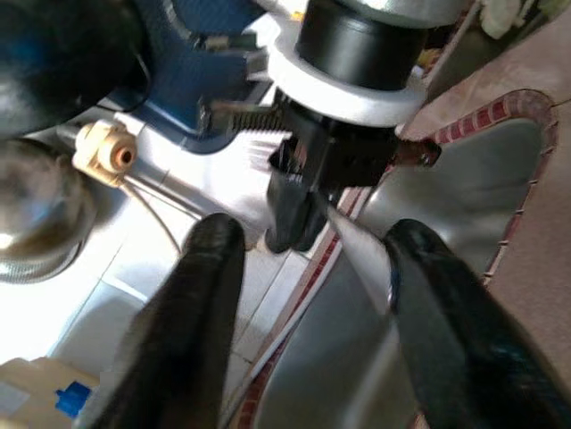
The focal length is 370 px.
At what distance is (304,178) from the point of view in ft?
0.522

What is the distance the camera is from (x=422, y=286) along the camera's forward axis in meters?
0.077

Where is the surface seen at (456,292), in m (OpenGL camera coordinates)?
(0.032, -0.015, -0.069)

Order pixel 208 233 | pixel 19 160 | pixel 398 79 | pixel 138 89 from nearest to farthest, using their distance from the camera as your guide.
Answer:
pixel 208 233 < pixel 398 79 < pixel 19 160 < pixel 138 89

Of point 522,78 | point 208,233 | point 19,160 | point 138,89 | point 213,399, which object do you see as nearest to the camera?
point 213,399

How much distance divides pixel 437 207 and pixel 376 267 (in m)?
0.411

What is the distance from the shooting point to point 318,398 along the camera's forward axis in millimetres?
479

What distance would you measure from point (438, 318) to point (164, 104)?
53.7 centimetres

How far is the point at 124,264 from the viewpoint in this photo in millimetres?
560

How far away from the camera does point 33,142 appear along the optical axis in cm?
46.3

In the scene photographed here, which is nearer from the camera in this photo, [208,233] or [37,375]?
[208,233]

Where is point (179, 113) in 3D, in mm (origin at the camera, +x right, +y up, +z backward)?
(-159, 148, -533)

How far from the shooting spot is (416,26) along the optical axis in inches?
4.60

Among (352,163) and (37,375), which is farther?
(37,375)

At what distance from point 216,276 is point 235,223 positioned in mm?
27

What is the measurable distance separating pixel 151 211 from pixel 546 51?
0.447 metres

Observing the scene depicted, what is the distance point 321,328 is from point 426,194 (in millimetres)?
227

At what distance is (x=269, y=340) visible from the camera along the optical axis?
53.1 cm

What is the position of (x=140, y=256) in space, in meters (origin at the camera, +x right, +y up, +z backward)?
(-0.229, -0.068, -0.563)

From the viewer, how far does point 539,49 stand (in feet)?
0.892

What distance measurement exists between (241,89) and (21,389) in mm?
489

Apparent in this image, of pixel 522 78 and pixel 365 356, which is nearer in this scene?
pixel 522 78

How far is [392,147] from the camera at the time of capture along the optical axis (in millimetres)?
155
